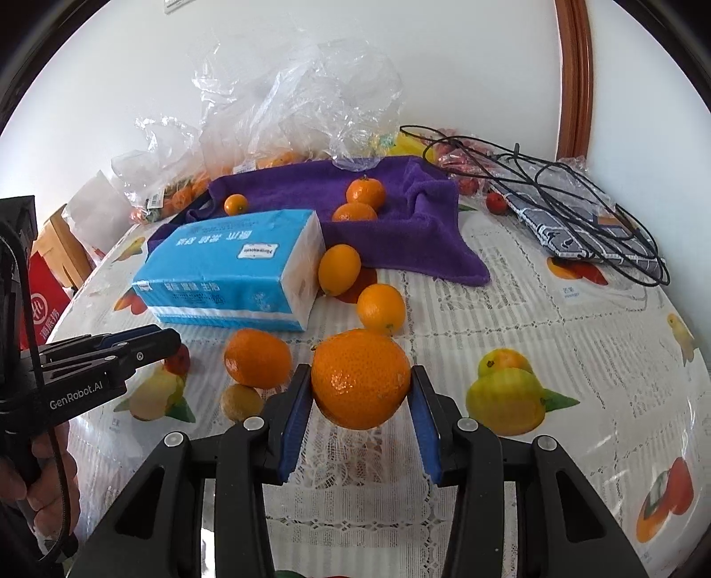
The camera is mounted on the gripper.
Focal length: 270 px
**Question:** Distance from the point at <507, 269> to the point at <421, 391>, in mm? No need to be exact.
**Answer:** ~176 millimeters

**Question:** Depth comparison between the point at <421, 391> and the point at <484, 207>: which is farther?
**Answer:** the point at <484, 207>

**Question:** Work out how far the point at <507, 269> is from the camera's viewpoint. Measure in mm. No need to be exact.
**Answer:** ~220 millimeters

**Question:** So how far away from us is the point at <394, 122> in this picture, in mm? No need to be exact.
**Answer:** ~324 millimeters

**Question:** Let me check the distance from the point at <374, 297> to the point at <457, 396>. Measure in mm. No need to be exact.
**Answer:** ~81 millimeters

**Question:** Check whether the distance from the camera to the point at <457, 396> is below 60 millimeters. Answer yes or no.
**Answer:** no

**Question:** distance from camera to the point at <149, 379>, in mm? No need to be exact.
**Answer:** ~168 millimeters

**Question:** Estimate depth: the point at <374, 297>. Measure in mm. No need to be exact.
**Answer:** ~175 millimeters

